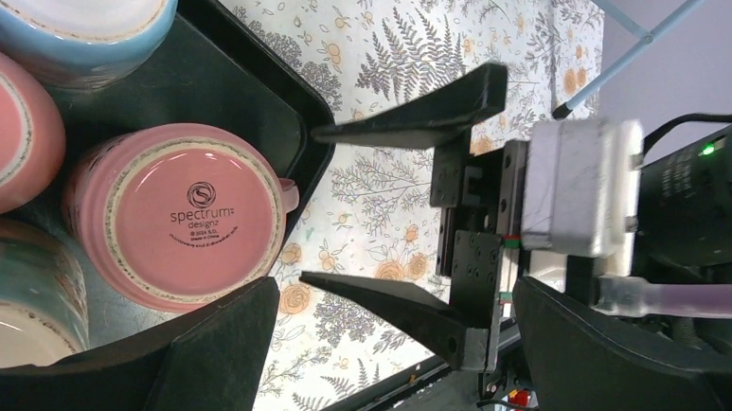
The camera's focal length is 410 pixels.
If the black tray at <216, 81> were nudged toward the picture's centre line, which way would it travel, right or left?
right

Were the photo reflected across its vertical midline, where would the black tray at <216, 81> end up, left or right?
right

